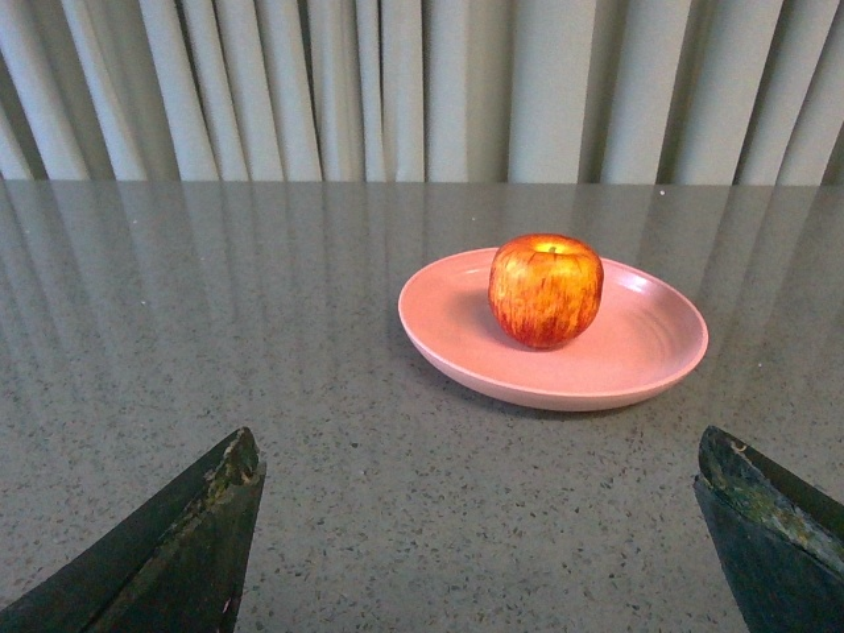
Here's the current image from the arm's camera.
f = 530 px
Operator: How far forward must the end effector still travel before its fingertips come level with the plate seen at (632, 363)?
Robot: Close to 194 millimetres.
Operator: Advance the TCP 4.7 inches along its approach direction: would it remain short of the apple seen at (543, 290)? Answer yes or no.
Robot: yes
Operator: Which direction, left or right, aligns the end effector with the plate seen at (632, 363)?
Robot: It's right for the plate seen at (632, 363).
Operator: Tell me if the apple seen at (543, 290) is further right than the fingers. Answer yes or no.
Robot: yes
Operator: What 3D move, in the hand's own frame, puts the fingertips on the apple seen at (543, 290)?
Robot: Move the gripper 62 millimetres to the right, 66 millimetres down and 195 millimetres forward.
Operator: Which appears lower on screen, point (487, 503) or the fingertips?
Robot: In the camera image, point (487, 503) appears lower than the fingertips.
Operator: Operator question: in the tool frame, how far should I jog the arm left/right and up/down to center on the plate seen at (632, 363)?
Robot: Aligning the claw with the plate seen at (632, 363) in the tool frame takes 123 millimetres to the right and 116 millimetres down.
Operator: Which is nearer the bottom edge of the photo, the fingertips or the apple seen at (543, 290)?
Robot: The fingertips are closer to the bottom edge than the apple seen at (543, 290).
